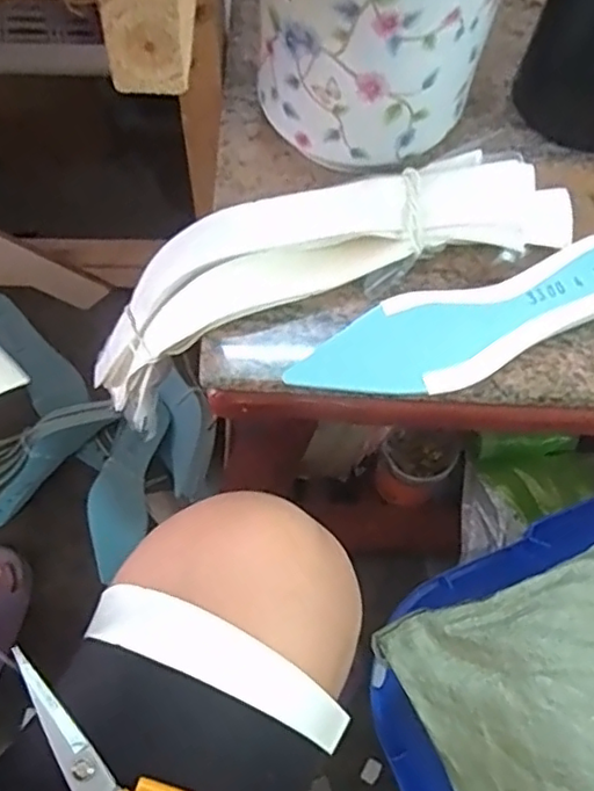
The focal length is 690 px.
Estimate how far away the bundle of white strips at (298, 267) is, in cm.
50.5
